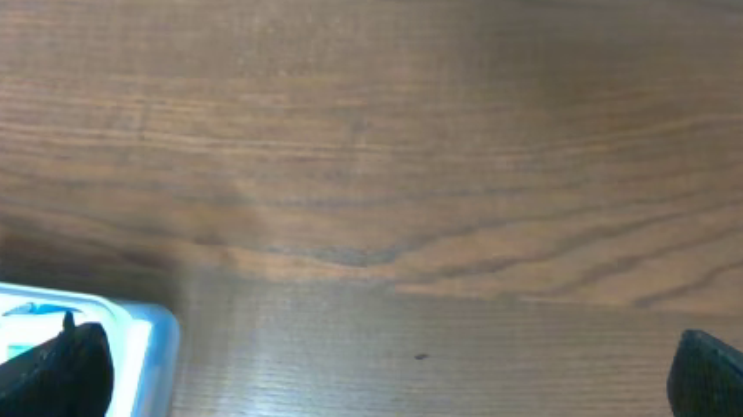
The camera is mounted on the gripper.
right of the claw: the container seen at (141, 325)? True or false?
False.
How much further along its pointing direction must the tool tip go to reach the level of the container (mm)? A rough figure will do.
169 millimeters more.
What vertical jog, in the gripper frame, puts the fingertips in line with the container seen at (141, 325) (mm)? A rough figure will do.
Move 135 millimeters down.
